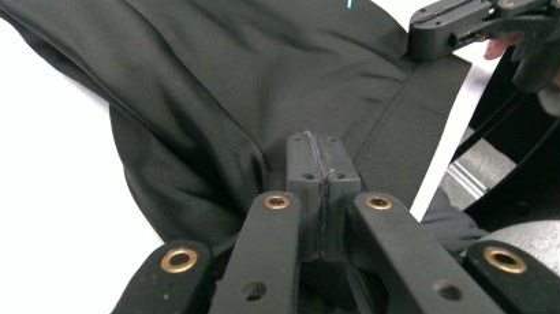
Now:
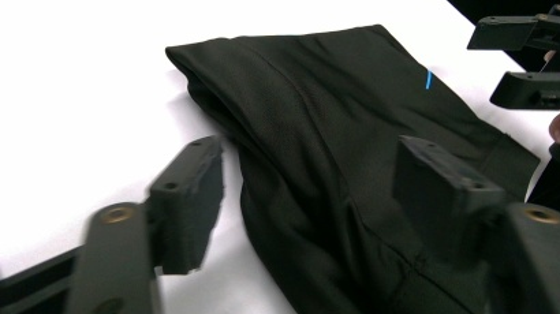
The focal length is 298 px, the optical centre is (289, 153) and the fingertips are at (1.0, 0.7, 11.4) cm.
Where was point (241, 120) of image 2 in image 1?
[82, 67]
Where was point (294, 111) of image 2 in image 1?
[147, 46]
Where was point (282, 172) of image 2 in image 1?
[145, 124]
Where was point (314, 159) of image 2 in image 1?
[180, 104]
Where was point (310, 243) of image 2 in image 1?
[202, 202]
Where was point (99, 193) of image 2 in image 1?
out of view
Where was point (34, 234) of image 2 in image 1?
out of view
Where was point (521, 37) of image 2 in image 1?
out of view
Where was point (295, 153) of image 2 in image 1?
[156, 99]
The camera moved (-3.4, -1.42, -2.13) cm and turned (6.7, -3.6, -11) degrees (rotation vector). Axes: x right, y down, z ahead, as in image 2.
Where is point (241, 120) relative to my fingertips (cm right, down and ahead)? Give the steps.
In image 1: (82, 67)
Lens distortion: small
Without the rotation = (82, 67) rotated by (-6.7, 3.6, 11) degrees = (130, 73)
Parallax in x = 130 - 241 = -111 px
Pixels from centre = 130 - 289 = -159 px
Depth = (focal length × move right - pixels from centre × move ahead) / parallax = (298 × (-3.4) - (-159) × (-2.13)) / (-111) = (-1013.2 - 338.67) / (-111) = -1351.87 / (-111) = 12.2 cm
Right of the camera = (x - centre x) × depth / focal length = (241 - 289) × 12.2 / 298 = -2.0 cm
Down from the camera = (y - centre y) × depth / focal length = (120 - 153) × 12.2 / 298 = -1.4 cm
Offset = (right, down, depth) - fingertips = (-2.0, -1.4, 12.2) - (1.0, 0.7, 11.4) = (-3.0, -2.1, 0.8) cm
Between the fingers? maybe
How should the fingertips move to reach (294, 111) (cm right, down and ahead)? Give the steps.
In image 1: (147, 46)
Lens distortion: small
Without the rotation = (147, 46) rotated by (-6.7, 3.6, 11) degrees = (192, 64)
Parallax in x = 192 - 294 = -102 px
Pixels from centre = 192 - 289 = -97 px
Depth = (focal length × move right - pixels from centre × move ahead) / parallax = (298 × (-3.4) - (-97) × (-2.13)) / (-102) = (-1013.2 - 206.61) / (-102) = -1219.81 / (-102) = 12.0 cm
Right of the camera = (x - centre x) × depth / focal length = (294 - 289) × 12.0 / 298 = 0.2 cm
Down from the camera = (y - centre y) × depth / focal length = (111 - 153) × 12.0 / 298 = -1.7 cm
Offset = (right, down, depth) - fingertips = (0.2, -1.7, 12.0) - (1.0, 0.7, 11.4) = (-0.8, -2.4, 0.6) cm
Between the fingers? no
